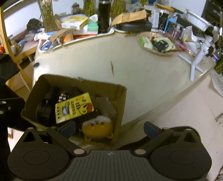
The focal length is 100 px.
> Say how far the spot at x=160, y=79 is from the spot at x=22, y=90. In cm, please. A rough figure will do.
117
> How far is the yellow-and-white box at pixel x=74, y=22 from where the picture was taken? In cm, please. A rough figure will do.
40
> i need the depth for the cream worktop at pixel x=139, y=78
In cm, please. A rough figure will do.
36
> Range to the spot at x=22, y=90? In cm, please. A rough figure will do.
80
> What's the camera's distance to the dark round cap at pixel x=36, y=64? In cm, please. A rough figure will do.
36
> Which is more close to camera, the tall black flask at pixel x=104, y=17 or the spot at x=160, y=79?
spot at x=160, y=79
